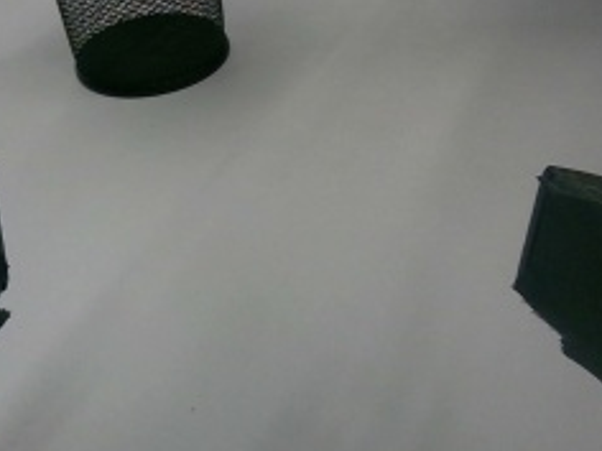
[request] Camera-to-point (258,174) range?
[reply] 21.7 centimetres
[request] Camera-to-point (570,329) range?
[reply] 8.3 centimetres
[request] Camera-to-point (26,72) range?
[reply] 28.5 centimetres
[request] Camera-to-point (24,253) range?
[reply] 18.6 centimetres
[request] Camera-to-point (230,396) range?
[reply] 14.8 centimetres
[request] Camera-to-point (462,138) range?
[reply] 23.4 centimetres
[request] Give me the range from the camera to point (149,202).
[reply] 20.6 centimetres
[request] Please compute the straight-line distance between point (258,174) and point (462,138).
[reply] 8.4 centimetres
